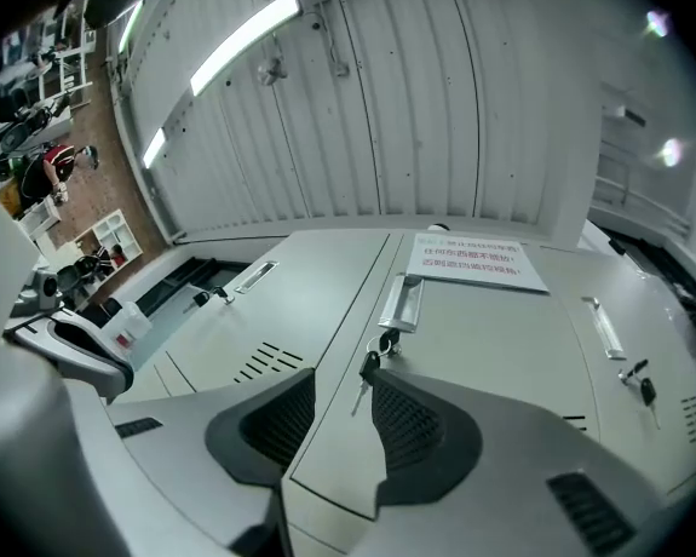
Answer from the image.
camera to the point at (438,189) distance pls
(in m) 1.181 m
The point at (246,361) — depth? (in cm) 19.0 cm
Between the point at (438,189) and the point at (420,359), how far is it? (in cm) 138.3 cm
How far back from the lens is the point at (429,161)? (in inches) 43.0 in
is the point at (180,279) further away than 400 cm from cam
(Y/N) N
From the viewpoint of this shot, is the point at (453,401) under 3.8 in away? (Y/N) Y
